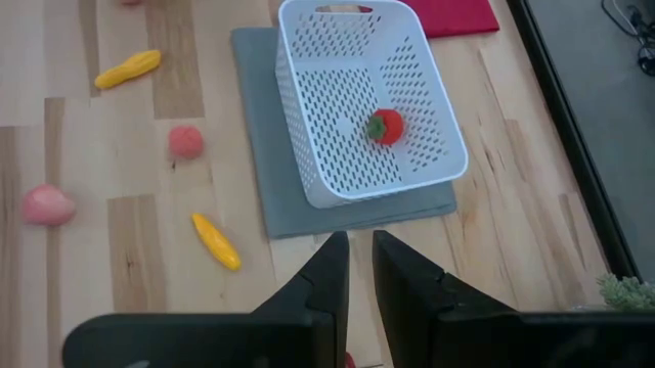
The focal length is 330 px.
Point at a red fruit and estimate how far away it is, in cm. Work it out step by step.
Location: (385, 127)
Endpoints: (367, 127), (403, 127)
Span in the image = 403 - 367 = 36 px
Actual span ≈ 3.9 cm
Distance = focal length × actual span / span in the image = 330 × 3.9 / 36 = 35.8 cm
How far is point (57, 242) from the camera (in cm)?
26.7
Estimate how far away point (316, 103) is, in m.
0.372
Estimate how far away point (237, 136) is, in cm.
33.9
